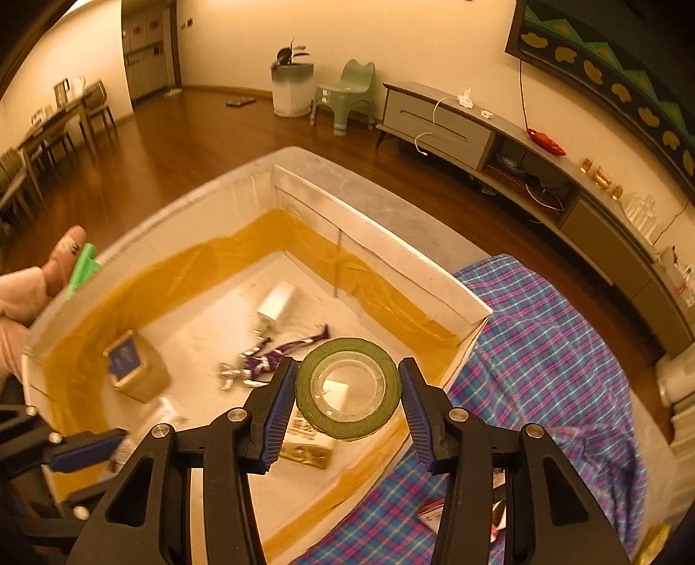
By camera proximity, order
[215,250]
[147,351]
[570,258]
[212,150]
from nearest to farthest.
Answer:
[147,351] → [215,250] → [570,258] → [212,150]

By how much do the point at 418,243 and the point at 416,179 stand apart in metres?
1.138

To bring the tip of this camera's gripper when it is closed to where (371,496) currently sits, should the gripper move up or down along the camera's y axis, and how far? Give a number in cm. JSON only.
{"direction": "down", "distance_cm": 12.8}

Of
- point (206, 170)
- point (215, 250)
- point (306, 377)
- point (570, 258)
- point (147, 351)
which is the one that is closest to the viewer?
point (306, 377)

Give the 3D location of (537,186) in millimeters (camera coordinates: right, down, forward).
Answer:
(981, -559, 1041)

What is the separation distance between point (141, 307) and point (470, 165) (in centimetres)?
139.4

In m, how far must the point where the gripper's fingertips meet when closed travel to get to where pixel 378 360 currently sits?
0.019

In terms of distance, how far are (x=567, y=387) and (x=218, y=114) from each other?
277.2cm

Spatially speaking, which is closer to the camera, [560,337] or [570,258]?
[560,337]

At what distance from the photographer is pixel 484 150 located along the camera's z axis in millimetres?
1013

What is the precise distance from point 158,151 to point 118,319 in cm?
208.1

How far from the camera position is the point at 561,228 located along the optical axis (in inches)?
36.39

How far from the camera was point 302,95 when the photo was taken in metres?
1.620

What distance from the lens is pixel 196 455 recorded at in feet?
0.200

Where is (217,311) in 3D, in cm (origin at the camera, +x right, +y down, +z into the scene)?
(-14.0, 1.8, 26.5)

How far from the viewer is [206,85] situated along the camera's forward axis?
250.6 centimetres

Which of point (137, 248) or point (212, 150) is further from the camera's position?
point (212, 150)

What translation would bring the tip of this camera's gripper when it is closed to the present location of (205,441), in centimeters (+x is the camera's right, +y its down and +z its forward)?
(-4.3, 0.7, -6.7)

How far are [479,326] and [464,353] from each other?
2.3cm

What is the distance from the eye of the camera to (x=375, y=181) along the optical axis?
4.171 feet

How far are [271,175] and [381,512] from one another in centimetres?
31.6

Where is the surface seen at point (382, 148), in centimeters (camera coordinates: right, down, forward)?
(22.1, -91.9, 149.1)

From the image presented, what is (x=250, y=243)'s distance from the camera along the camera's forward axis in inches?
10.38

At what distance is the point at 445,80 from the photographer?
43.79 inches

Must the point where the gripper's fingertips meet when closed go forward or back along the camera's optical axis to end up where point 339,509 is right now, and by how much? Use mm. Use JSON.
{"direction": "back", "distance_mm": 28}

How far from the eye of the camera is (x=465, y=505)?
42 millimetres

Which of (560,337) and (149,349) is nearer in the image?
(149,349)
